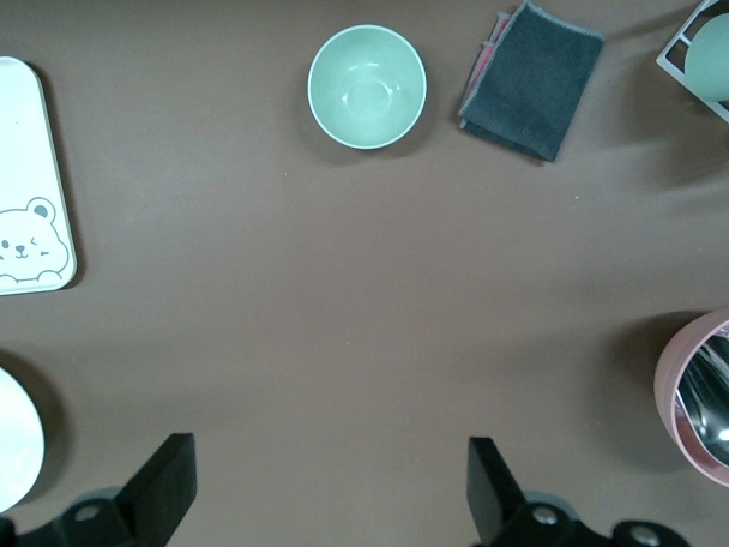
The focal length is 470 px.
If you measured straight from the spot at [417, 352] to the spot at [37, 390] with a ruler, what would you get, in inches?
19.2 in
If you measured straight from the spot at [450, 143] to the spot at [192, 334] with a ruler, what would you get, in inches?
15.1 in
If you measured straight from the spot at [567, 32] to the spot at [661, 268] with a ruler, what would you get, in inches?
11.3 in
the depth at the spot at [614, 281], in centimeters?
54.2 cm
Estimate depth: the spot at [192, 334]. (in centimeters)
57.0 cm
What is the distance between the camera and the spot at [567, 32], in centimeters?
49.8 cm
